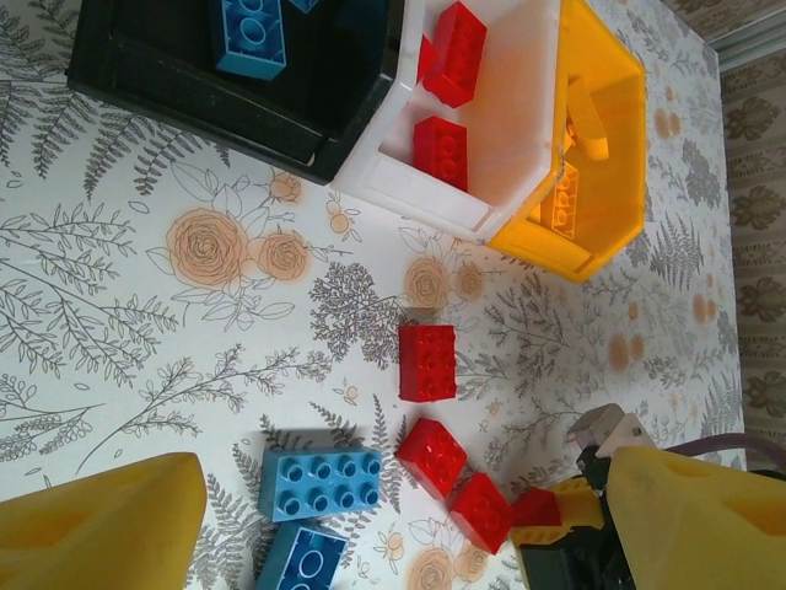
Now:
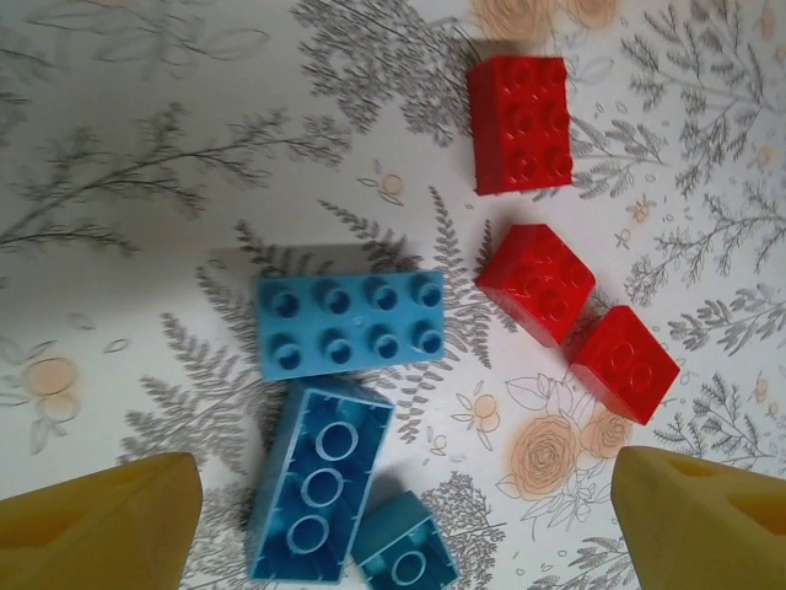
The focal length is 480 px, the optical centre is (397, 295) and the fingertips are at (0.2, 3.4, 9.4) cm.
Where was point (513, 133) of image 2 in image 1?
[424, 369]
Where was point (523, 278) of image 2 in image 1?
[425, 455]
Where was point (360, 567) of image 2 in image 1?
out of view
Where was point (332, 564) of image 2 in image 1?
out of view
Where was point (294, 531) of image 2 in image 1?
out of view
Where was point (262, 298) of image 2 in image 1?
[281, 468]
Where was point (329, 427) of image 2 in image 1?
[308, 553]
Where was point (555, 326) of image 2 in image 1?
[442, 486]
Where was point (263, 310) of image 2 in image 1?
[281, 476]
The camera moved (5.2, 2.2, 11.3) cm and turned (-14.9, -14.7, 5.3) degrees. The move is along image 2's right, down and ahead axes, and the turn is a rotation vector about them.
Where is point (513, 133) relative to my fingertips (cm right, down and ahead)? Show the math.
Same point in image 1: (424, 369)
Lens distortion: small
With the camera's turn undone = (424, 369) rotated by (14.9, 14.7, -5.3) degrees = (553, 235)
Parallax in y = 235 − 133 = 102 px
Pixels from centre = 235 − 295 = -60 px
Depth = (focal length × move down − pixels from centre × move ahead) / parallax = (480 × 2.2 − (-60) × 11.3) / 102 = (1056 − (-678)) / 102 = 1734 / 102 = 17.0 cm
Right of the camera = (x − centre x) × depth / focal length = (513 − 397) × 17.0 / 480 = 4.1 cm
Down from the camera = (y − centre y) × depth / focal length = (133 − 295) × 17.0 / 480 = -5.7 cm
Offset = (right, down, depth) − fingertips = (4.1, -5.7, 17.0) − (0.2, 3.4, 9.4) = (3.9, -9.1, 7.6) cm
If I closed now, would that point be between the fingertips? no
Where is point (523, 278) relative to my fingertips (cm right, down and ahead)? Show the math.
Same point in image 1: (425, 455)
Lens distortion: small
With the camera's turn undone = (425, 455) rotated by (14.9, 14.7, -5.3) degrees = (558, 320)
Parallax in y = 320 − 278 = 42 px
Pixels from centre = 320 − 295 = 25 px
Depth = (focal length × move down − pixels from centre × move ahead) / parallax = (480 × 2.2 − 25 × 11.3) / 42 = (1056 − 282.5) / 42 = 773.5 / 42 = 18.4 cm
Right of the camera = (x − centre x) × depth / focal length = (523 − 397) × 18.4 / 480 = 4.8 cm
Down from the camera = (y − centre y) × depth / focal length = (278 − 295) × 18.4 / 480 = -0.7 cm
Offset = (right, down, depth) − fingertips = (4.8, -0.7, 18.4) − (0.2, 3.4, 9.4) = (4.6, -4.1, 9.0) cm
If I closed now, would that point be between the fingertips? no
